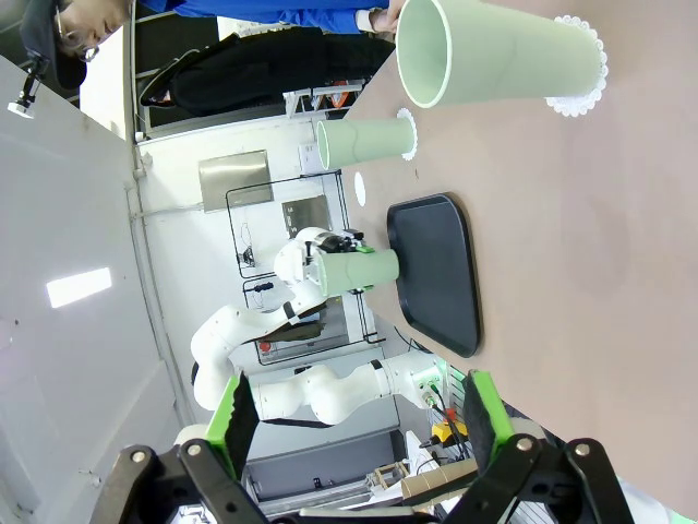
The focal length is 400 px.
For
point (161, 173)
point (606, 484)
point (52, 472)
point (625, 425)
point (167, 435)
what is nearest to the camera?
point (606, 484)

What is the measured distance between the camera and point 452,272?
2.026 feet

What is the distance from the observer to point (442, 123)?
555 mm

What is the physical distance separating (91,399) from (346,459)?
3631 mm

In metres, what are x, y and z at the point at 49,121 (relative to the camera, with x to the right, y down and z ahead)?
(-2.316, -1.148, 2.215)

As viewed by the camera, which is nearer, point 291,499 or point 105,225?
point 105,225

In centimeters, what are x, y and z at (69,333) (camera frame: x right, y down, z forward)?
(-199.0, 42.4, 224.4)

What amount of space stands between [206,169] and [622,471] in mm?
4555

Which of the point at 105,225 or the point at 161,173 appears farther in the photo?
the point at 161,173

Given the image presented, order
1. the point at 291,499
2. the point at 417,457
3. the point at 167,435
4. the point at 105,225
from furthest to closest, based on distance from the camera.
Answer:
the point at 291,499 > the point at 167,435 > the point at 105,225 > the point at 417,457

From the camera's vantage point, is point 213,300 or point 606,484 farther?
point 213,300

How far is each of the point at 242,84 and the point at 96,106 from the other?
2.65m

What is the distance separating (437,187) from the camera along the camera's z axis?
0.62 m

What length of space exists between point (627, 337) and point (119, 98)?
15.509ft

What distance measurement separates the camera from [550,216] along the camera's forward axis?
37.7cm

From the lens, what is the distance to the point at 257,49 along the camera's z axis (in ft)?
6.73

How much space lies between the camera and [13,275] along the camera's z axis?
1712 mm

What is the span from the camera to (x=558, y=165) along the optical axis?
0.34m

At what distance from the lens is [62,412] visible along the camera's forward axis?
1918 mm

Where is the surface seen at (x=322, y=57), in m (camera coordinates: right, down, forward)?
(-0.194, -1.318, 2.178)

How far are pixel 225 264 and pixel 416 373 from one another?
360.2 centimetres

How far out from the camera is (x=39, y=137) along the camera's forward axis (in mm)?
2080

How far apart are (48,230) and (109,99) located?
2.17 metres
